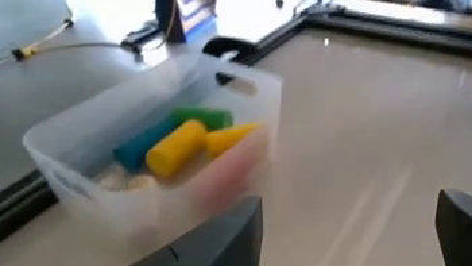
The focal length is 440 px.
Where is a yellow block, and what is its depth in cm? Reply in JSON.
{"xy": [166, 158], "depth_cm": 39.7}
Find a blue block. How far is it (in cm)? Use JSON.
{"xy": [131, 151], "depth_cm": 41.5}
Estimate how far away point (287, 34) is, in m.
0.696
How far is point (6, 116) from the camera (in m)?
2.163
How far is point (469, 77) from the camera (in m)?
0.577
